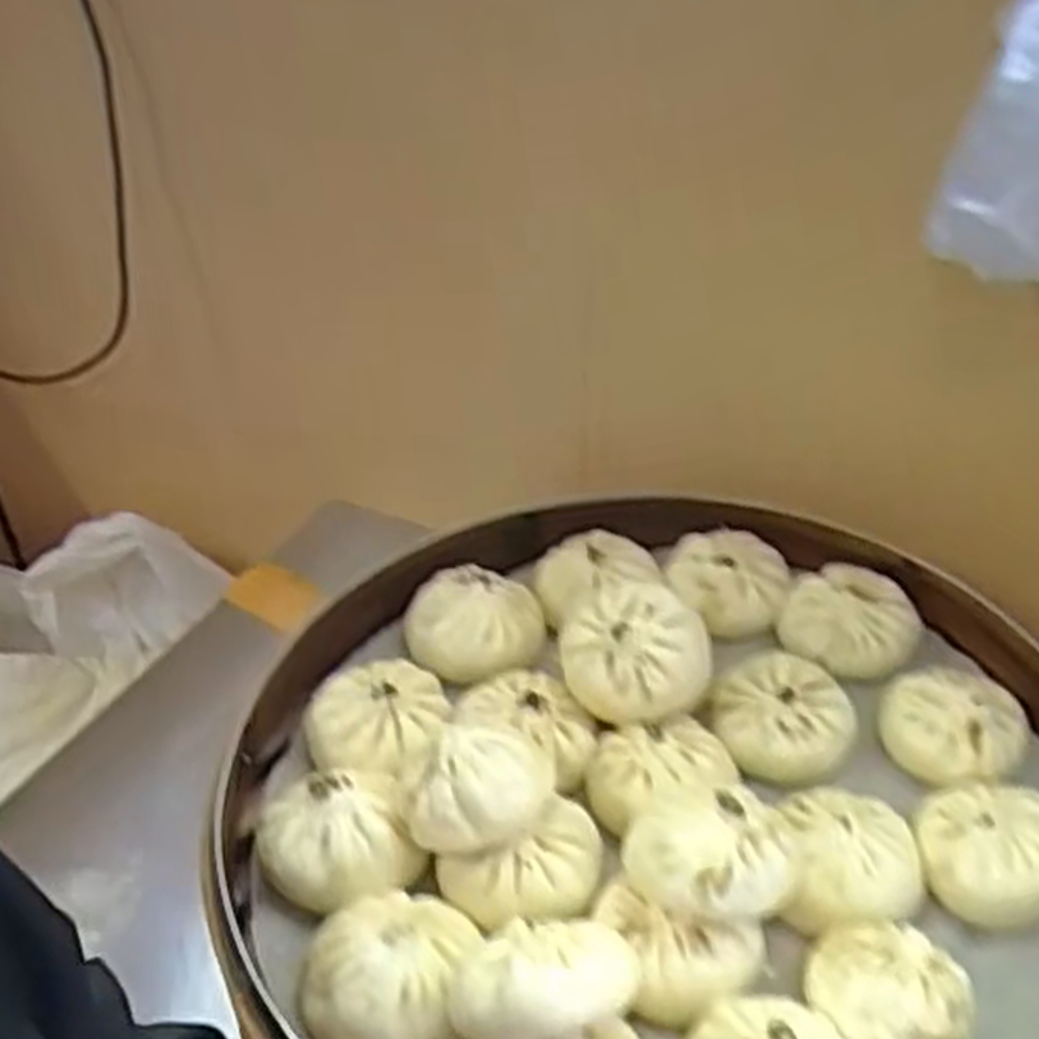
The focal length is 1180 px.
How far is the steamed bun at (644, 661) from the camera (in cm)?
68.6
